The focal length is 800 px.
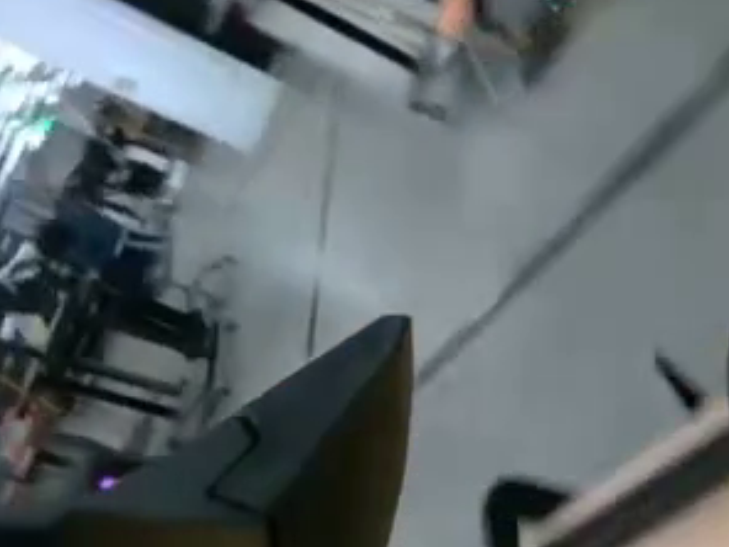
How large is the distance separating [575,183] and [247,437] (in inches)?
92.66

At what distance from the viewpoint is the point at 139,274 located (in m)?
4.811

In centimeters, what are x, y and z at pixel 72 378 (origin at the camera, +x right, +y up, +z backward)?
(-152.4, -54.6, -464.0)

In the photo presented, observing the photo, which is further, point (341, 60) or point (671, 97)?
point (341, 60)

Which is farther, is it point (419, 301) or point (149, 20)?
point (149, 20)

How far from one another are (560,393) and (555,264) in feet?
1.331

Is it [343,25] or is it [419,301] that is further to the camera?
[343,25]

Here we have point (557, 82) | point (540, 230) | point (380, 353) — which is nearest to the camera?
point (380, 353)

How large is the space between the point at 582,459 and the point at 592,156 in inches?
35.65

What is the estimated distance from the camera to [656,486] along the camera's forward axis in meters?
0.430

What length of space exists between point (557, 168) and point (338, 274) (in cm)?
171.5

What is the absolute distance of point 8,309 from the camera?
14.832ft

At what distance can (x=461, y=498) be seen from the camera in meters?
2.312

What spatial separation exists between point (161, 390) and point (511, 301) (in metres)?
2.969

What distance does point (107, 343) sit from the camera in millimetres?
4743

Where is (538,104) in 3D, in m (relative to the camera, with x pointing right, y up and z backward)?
(0.610, 0.591, -2.721)

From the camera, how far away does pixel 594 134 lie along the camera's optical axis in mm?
2314

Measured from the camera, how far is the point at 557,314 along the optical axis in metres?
2.167

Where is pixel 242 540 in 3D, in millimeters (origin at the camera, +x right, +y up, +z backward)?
(-8, -18, -57)

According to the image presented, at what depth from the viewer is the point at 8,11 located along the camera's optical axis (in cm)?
445.5

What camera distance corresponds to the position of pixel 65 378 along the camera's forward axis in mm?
4609

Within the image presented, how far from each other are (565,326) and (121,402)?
10.797 feet

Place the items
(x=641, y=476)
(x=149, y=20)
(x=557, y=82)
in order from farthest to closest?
(x=149, y=20)
(x=557, y=82)
(x=641, y=476)
